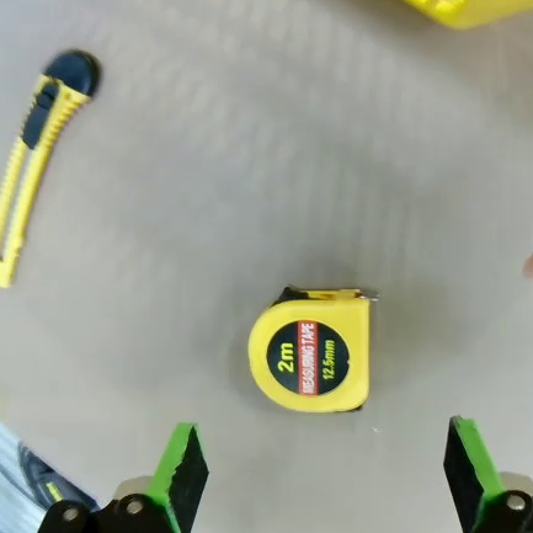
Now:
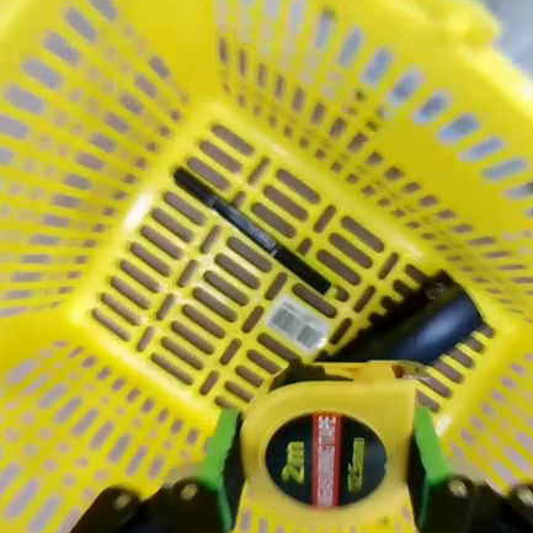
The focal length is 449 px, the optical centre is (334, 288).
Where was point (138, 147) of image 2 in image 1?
out of view
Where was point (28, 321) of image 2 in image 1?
out of view
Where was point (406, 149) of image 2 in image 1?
out of view
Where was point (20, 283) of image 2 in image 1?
out of view
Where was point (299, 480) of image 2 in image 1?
moved
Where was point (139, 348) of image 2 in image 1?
out of view
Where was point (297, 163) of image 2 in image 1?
out of view
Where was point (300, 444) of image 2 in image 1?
moved
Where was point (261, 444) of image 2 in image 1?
moved
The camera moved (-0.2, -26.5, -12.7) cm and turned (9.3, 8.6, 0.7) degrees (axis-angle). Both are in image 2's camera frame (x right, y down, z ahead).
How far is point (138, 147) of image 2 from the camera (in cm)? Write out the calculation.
Match in image 1: out of view, so can't triangulate
Depth by eye ≈ 23.4 cm
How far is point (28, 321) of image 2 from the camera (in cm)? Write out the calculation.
Match in image 1: out of view, so can't triangulate
Depth by eye ≈ 22.6 cm
